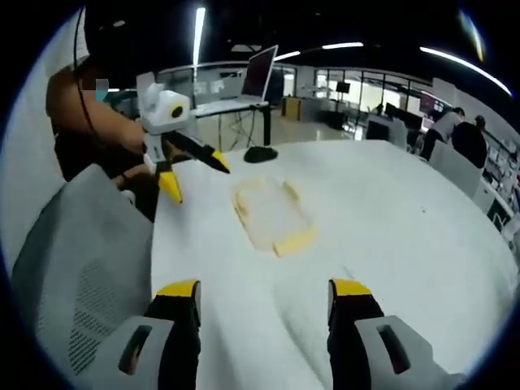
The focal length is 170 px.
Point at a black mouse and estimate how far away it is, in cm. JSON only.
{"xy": [261, 153], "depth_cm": 48.7}
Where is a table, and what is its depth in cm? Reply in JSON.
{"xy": [390, 211], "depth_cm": 30.8}
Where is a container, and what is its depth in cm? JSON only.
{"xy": [272, 213], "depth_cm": 30.9}
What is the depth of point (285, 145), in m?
0.621
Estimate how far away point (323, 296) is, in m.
0.180
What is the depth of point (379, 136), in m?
2.789
